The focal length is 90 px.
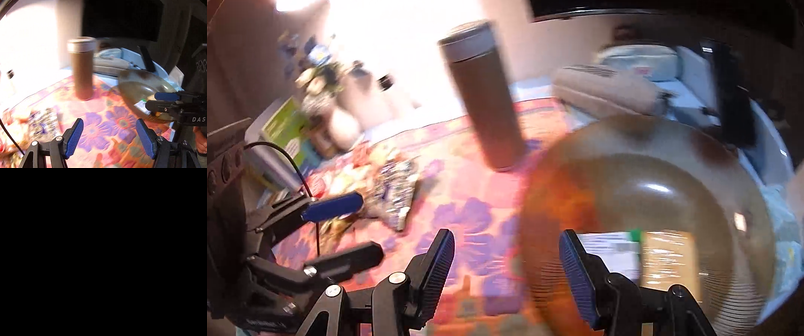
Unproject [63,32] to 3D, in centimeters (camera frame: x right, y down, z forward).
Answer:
(-20.1, -26.6, 38.1)

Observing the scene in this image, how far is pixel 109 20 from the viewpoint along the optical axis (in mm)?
383

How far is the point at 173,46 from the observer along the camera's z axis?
1.138m

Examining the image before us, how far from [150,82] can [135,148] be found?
30.5 cm

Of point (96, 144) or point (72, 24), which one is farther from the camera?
point (72, 24)

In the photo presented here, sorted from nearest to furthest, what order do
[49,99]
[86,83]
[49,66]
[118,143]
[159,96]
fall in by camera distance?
[159,96] < [118,143] < [86,83] < [49,99] < [49,66]

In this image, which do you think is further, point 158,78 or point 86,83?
point 158,78

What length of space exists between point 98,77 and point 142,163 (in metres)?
0.390

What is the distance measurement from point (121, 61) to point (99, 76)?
0.127 metres

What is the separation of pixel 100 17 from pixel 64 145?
0.467 meters

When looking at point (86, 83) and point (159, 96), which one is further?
point (86, 83)

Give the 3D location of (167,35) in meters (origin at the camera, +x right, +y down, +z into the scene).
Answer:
(0.865, -0.736, 0.920)

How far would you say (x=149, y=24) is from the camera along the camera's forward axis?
60.2 centimetres

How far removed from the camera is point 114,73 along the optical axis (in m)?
0.420

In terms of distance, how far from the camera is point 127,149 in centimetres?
18.8

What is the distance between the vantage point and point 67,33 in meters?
0.398

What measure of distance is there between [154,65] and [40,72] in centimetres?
62.3

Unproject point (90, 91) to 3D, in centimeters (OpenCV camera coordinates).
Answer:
(-4.2, 2.5, 30.1)

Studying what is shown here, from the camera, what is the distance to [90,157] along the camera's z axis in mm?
170

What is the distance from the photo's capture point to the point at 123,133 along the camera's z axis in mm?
228

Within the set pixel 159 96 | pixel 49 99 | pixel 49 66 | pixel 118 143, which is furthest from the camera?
pixel 49 66

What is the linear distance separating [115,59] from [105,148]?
36.7cm

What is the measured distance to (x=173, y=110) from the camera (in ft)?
0.330
